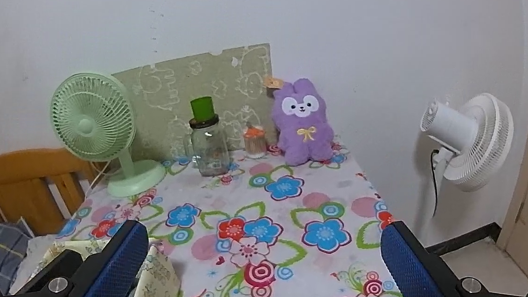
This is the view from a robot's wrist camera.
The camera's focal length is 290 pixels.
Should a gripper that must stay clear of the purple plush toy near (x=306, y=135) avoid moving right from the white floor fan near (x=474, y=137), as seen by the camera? no
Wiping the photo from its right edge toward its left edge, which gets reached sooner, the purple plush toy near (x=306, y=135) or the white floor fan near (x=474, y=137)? the white floor fan
